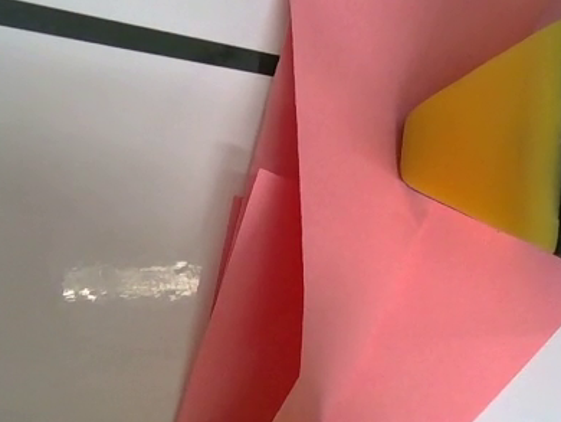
### camera to pixel (512, 301) distance pls
A rough figure will do.
127 millimetres

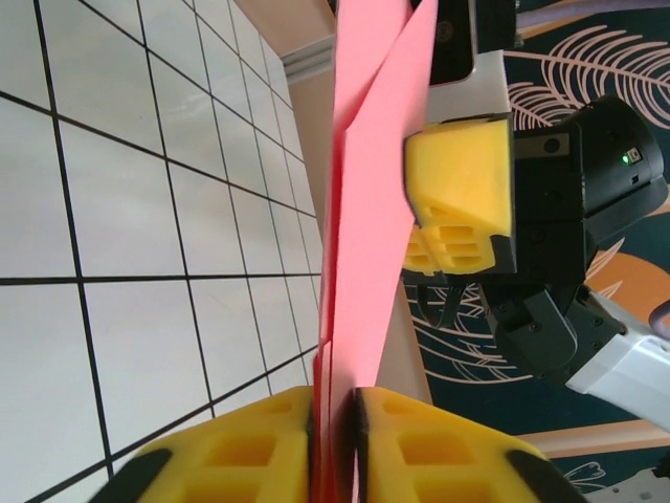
### camera to pixel (191, 43) distance pls
A rough figure will do.
432 millimetres

